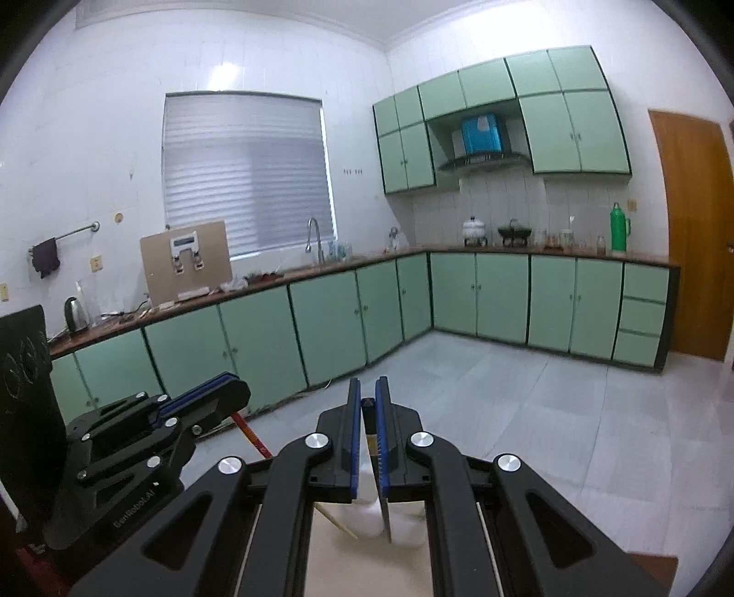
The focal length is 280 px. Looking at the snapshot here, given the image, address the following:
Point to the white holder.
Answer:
(399, 528)

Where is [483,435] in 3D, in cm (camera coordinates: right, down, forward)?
(56.6, 59.3, 118.9)

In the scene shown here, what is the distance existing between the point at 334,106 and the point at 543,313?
8.410 feet

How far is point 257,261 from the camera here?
1936 millimetres

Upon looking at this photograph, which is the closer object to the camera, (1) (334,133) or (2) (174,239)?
(2) (174,239)

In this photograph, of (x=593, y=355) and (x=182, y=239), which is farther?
(x=593, y=355)

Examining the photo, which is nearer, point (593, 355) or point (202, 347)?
point (202, 347)

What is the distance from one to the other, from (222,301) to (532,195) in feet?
8.204

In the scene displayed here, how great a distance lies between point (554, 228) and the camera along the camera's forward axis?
194.3 centimetres

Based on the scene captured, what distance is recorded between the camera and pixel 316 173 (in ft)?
7.135

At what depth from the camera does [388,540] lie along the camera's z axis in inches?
13.89

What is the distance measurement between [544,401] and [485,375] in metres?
0.467

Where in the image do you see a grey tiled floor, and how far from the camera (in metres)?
(528,413), 1.253 metres

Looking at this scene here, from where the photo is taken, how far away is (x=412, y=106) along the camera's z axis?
6.897 feet

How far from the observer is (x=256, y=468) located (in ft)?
0.216

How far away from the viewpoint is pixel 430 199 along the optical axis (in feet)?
9.222

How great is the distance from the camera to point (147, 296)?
1394mm

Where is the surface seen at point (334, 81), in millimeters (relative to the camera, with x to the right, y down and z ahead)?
(-325, -2286, 2076)

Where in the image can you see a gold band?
(372, 445)

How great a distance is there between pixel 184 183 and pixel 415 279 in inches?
77.32
